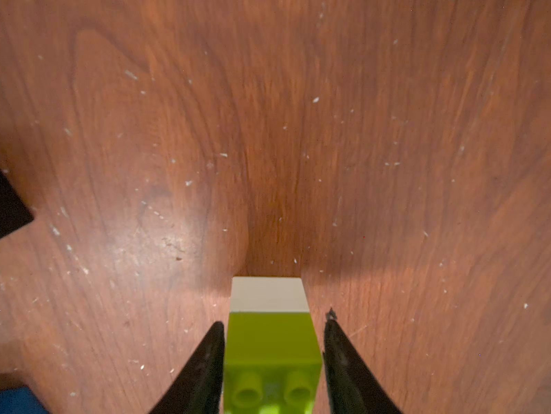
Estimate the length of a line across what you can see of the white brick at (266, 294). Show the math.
True size ≈ 3.2 cm
Edges: (231, 294), (305, 294)
Size in the image = 305 - 231 = 74 px
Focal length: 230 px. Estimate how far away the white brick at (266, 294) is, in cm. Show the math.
Distance from the camera = focal length · true size / size in the image = 230 · 3.2 / 74 = 9.9 cm
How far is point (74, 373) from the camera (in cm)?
12.9
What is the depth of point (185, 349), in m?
0.129
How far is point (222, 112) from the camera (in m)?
0.089
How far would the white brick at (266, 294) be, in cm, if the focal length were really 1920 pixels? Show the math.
Distance from the camera = focal length · true size / size in the image = 1920 · 3.2 / 74 = 83.0 cm
